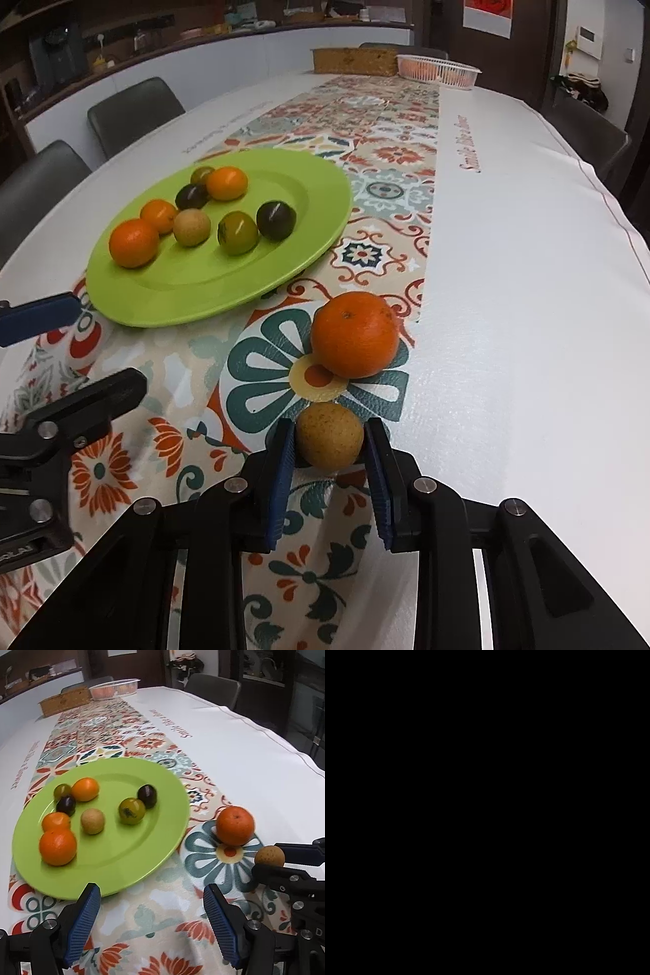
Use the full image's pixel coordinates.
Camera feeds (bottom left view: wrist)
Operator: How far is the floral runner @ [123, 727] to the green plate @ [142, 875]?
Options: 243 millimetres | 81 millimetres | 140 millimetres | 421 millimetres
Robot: 421 millimetres
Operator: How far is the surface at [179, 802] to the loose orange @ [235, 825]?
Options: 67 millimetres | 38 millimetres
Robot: 67 millimetres
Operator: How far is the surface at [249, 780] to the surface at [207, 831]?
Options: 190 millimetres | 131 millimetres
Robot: 131 millimetres
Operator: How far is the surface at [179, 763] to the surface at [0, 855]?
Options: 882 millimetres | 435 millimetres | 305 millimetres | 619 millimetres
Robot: 305 millimetres
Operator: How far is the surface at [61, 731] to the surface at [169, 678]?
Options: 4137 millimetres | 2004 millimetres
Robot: 2004 millimetres
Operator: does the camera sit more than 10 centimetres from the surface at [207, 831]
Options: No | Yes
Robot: Yes
